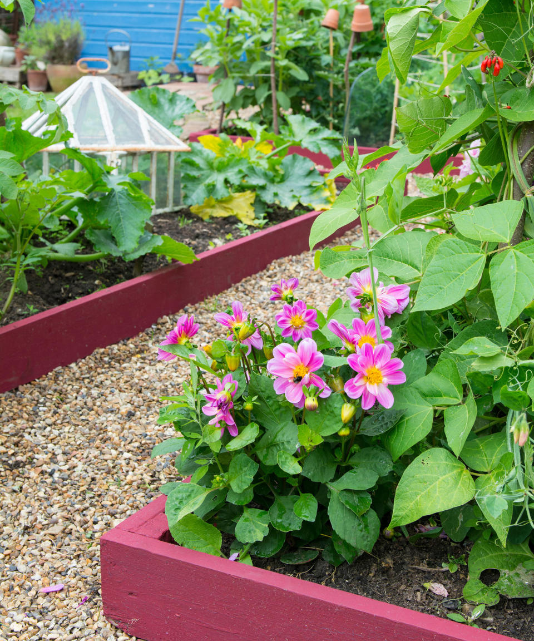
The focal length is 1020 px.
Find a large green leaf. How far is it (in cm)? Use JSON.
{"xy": [495, 498], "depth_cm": 148.5}
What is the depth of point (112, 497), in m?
1.93
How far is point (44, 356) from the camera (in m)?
2.24
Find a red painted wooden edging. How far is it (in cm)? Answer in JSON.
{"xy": [326, 159], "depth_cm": 385.1}
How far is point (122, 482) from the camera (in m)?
1.96
